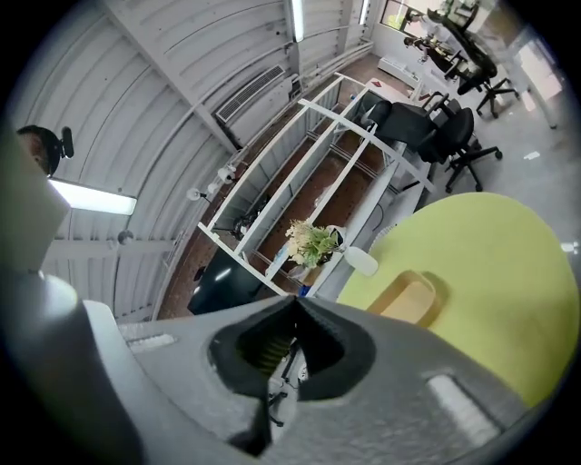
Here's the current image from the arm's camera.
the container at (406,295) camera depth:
26 cm
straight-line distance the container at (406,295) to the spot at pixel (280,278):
202 cm
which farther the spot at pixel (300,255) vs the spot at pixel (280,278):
The spot at pixel (280,278)
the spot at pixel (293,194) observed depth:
206 cm
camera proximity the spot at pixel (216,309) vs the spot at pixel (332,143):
The spot at pixel (216,309)
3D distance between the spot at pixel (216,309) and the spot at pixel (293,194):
202 cm
